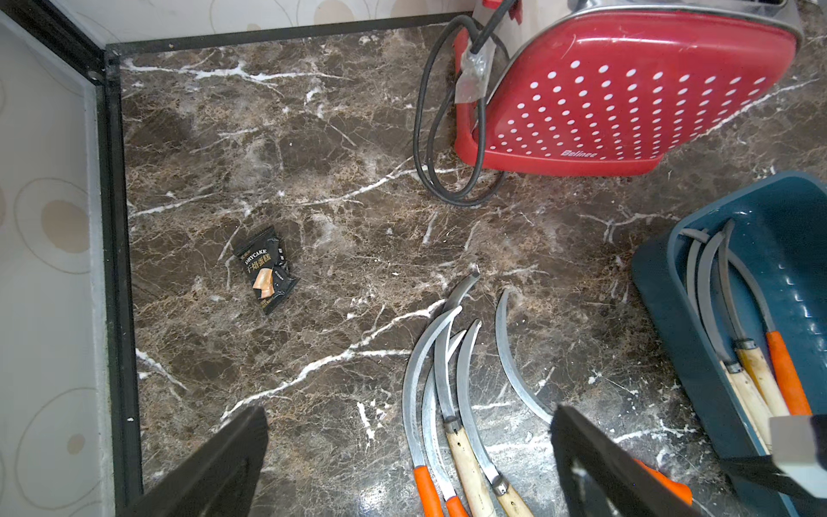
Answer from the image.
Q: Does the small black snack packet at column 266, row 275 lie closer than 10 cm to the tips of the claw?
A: No.
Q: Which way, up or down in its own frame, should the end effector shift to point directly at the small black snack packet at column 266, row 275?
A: Down.
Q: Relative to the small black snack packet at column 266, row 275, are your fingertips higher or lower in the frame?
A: Lower.
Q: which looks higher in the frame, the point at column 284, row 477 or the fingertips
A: The fingertips.
